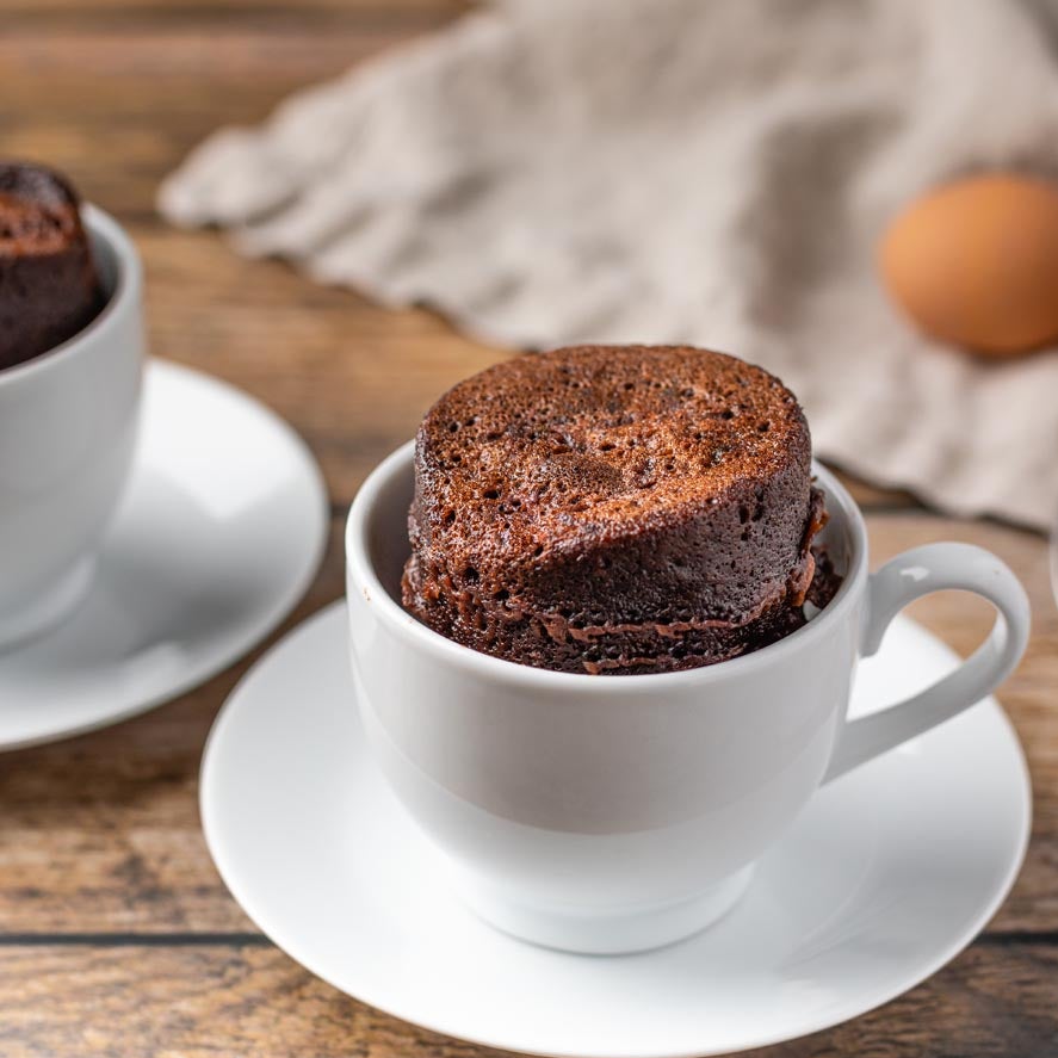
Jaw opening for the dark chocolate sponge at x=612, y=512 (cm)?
Approx. 6.6 centimetres.
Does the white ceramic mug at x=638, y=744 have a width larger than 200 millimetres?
No.
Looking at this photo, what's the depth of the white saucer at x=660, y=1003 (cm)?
Approx. 37.7 centimetres.
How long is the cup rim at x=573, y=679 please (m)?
Approx. 0.080 metres.
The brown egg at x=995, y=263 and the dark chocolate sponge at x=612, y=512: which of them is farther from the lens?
The brown egg.
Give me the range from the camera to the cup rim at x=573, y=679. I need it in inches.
Approx. 13.9 inches.
